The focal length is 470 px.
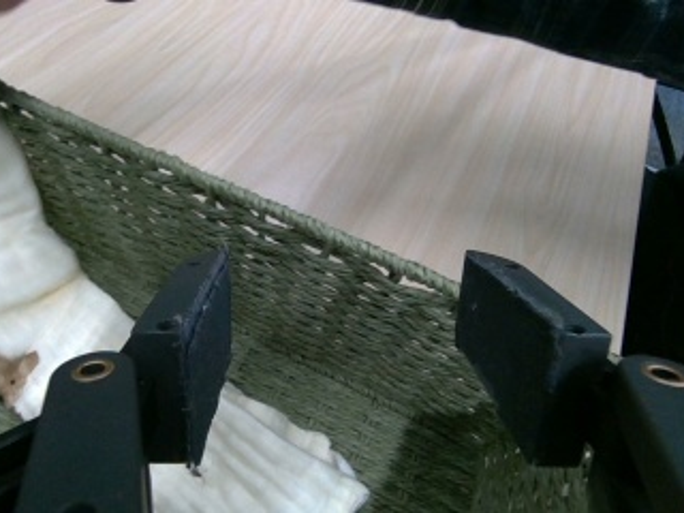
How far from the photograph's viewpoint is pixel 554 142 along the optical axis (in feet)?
1.362

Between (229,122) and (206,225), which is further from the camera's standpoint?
(229,122)

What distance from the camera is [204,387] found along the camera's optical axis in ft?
0.263

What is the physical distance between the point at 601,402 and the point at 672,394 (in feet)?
0.035

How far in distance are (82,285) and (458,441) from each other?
216mm

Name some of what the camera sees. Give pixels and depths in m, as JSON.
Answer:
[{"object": "basket wall", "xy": [281, 266], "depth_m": 0.200}]

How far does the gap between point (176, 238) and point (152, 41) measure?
0.943 ft

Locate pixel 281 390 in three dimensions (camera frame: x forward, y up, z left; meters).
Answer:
(0.258, -0.075, 0.035)

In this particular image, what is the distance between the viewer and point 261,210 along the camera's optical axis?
177 mm

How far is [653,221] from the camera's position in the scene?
465 mm

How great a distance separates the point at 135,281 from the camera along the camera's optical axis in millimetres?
273

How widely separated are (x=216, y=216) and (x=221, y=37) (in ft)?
1.025

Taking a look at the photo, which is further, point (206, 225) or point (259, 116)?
point (259, 116)

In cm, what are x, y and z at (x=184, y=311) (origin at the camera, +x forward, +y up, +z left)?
(7.5, -0.9, 2.6)

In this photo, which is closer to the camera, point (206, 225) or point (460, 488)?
point (206, 225)

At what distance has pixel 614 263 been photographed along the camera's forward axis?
34.8 centimetres

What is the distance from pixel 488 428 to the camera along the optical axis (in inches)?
9.29

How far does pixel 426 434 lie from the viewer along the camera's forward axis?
25.6 centimetres
